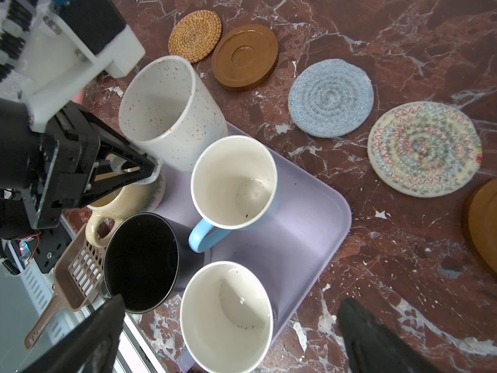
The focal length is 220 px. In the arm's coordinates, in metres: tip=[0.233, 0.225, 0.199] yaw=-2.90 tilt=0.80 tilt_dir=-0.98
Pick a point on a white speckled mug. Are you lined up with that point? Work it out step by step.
White speckled mug: at (170, 115)
Where the gripper would land if lowered vertically: (276, 269)
Gap right in the image ≈ -0.110 m
Gap up in the image ≈ 0.173 m
Image right, in the arm's axes = (cos(yaw), sin(yaw)) = (cos(-2.90), sin(-2.90)) = (-0.971, -0.239)
Image up, in the arm's axes = (-sin(yaw), cos(yaw)) = (0.239, -0.971)
Move = gap right * image right + gap up * image up = -0.110 * (-0.971, -0.239) + 0.173 * (0.239, -0.971) = (0.148, -0.142) m
Target = tip + move = (0.233, 0.225) + (0.148, -0.142) = (0.381, 0.083) m
Length of the move = sqrt(0.148^2 + (-0.142)^2) = 0.205 m
Lined up (within 0.02 m)? 0.205 >= 0.02, so no
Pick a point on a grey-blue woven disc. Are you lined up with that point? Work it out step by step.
Grey-blue woven disc: at (330, 101)
Where the gripper would land if lowered vertically: (276, 269)
Gap right in the image ≈ 0.085 m
Gap up in the image ≈ 0.199 m
Image right, in the arm's axes = (cos(yaw), sin(yaw)) = (cos(-2.90), sin(-2.90)) = (-0.971, -0.239)
Image up, in the arm's axes = (-sin(yaw), cos(yaw)) = (0.239, -0.971)
Move = gap right * image right + gap up * image up = 0.085 * (-0.971, -0.239) + 0.199 * (0.239, -0.971) = (-0.035, -0.214) m
Target = tip + move = (0.233, 0.225) + (-0.035, -0.214) = (0.198, 0.011) m
Length of the move = sqrt((-0.035)^2 + (-0.214)^2) = 0.217 m
Lined up (within 0.02 m)? 0.217 >= 0.02, so no
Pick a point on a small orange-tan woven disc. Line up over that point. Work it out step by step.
Small orange-tan woven disc: at (196, 33)
Where the gripper would land if lowered vertically: (276, 269)
Gap right in the image ≈ -0.118 m
Gap up in the image ≈ 0.377 m
Image right, in the arm's axes = (cos(yaw), sin(yaw)) = (cos(-2.90), sin(-2.90)) = (-0.971, -0.239)
Image up, in the arm's axes = (-sin(yaw), cos(yaw)) = (0.239, -0.971)
Move = gap right * image right + gap up * image up = -0.118 * (-0.971, -0.239) + 0.377 * (0.239, -0.971) = (0.205, -0.338) m
Target = tip + move = (0.233, 0.225) + (0.205, -0.338) = (0.438, -0.113) m
Length of the move = sqrt(0.205^2 + (-0.338)^2) = 0.395 m
Already lined up (within 0.02 m)? 0.395 >= 0.02, so no
